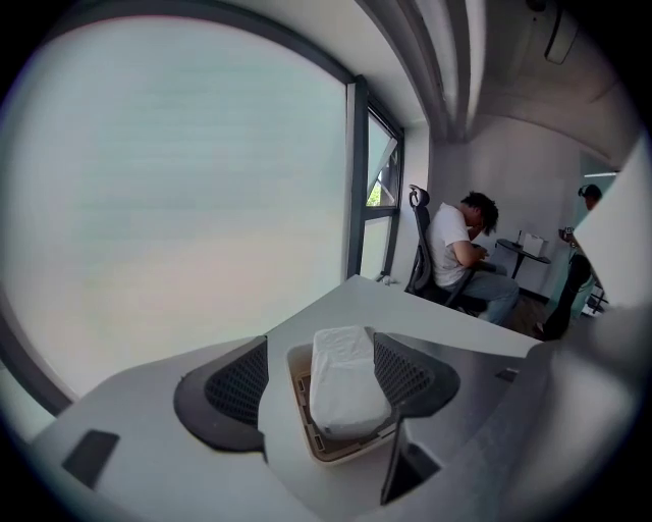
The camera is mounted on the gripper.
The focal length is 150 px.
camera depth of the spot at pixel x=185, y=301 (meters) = 0.38
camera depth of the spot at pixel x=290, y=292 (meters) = 0.74
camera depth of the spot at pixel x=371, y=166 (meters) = 1.21
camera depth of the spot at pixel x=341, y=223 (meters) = 0.93
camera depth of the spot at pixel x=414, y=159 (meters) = 1.22
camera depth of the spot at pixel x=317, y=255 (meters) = 0.82
